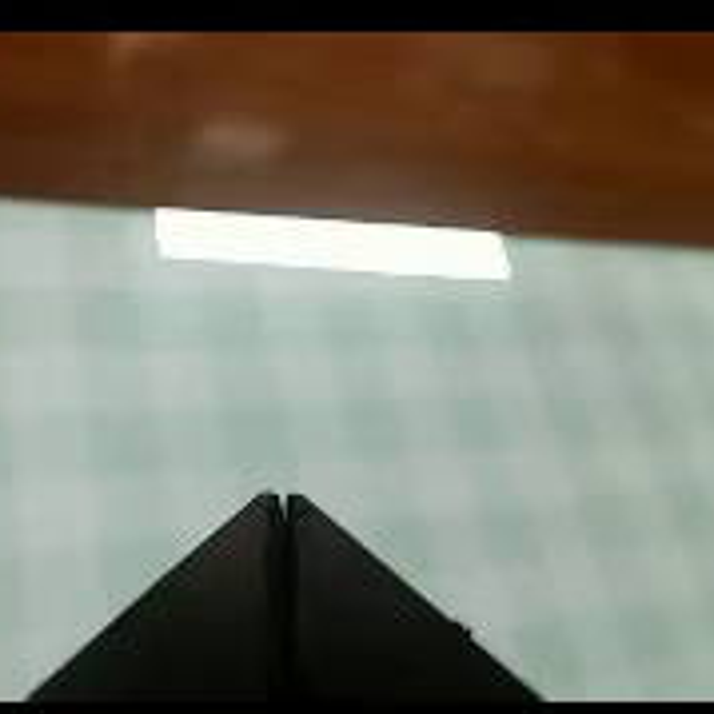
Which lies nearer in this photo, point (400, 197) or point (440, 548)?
point (440, 548)

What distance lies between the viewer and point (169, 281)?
570 mm

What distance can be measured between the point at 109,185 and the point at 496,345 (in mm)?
280

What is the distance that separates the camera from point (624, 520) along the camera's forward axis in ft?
2.111

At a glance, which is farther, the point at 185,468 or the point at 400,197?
the point at 400,197

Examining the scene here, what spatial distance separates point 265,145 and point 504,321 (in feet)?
0.677

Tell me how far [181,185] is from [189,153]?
23 millimetres

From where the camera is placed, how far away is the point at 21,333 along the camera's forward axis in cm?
51.0

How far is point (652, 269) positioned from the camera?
78.8cm

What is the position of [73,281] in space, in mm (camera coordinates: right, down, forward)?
(-161, -43, 540)

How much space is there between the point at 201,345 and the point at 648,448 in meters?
0.330

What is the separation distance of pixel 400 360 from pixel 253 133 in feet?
0.587

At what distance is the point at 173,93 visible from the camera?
0.603 m

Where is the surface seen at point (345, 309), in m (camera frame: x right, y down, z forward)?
(-0.008, -0.031, 0.623)

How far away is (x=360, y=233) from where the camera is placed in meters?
0.660

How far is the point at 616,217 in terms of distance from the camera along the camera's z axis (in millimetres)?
796

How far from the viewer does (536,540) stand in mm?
602

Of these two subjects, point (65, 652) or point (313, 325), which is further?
point (313, 325)

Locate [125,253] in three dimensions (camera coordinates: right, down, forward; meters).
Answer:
(-0.137, -0.062, 0.565)

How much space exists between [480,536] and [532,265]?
23.3cm

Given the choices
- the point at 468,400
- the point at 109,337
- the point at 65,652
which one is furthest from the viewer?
the point at 468,400

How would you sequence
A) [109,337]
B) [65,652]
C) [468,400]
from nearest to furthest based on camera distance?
[65,652] → [109,337] → [468,400]

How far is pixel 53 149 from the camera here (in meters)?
0.564
